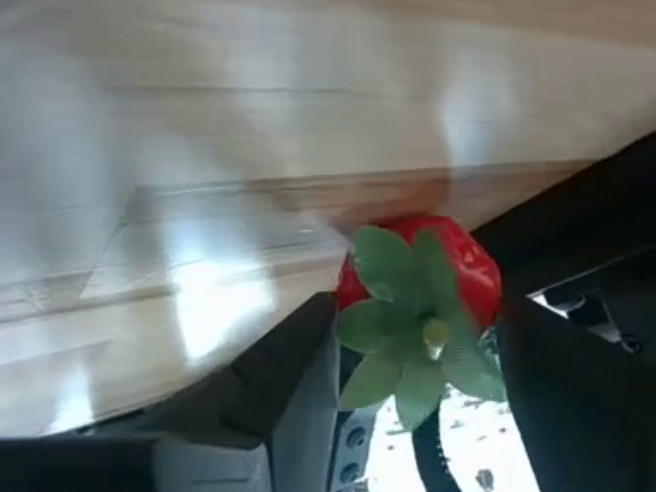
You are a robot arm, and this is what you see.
| the strawberry @ (415, 283) vs the surface at (634, 426) nearer | The surface at (634, 426). |
| distance from the strawberry @ (415, 283) to the surface at (363, 450) | 0.159 meters. |
| the surface at (521, 117) depth value | 0.077 meters. |
| measured depth of the surface at (363, 450) | 0.238 meters. |
| depth at the surface at (581, 179) | 0.123 meters. |
